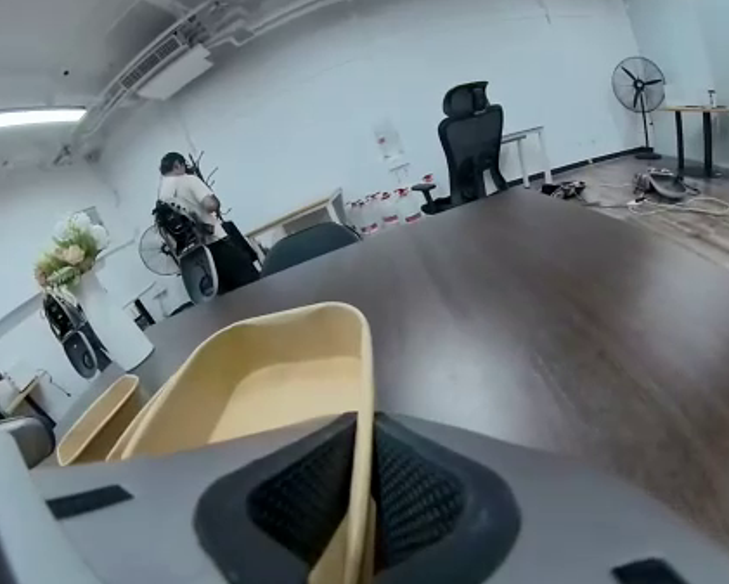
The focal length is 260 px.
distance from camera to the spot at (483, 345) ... 20 centimeters
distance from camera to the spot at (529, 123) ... 244 centimeters
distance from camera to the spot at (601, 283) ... 19 centimeters
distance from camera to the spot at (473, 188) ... 143 centimeters
